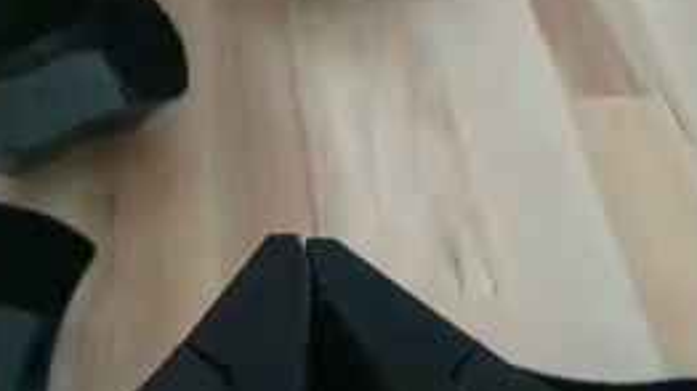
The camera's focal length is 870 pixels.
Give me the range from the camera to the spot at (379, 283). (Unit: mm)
93 millimetres.
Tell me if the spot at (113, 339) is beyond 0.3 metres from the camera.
No.
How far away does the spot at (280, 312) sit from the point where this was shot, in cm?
8.2 centimetres.
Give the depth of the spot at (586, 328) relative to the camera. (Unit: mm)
285 millimetres.
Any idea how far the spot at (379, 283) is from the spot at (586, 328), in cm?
20.7 centimetres.
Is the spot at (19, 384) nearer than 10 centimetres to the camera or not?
No.
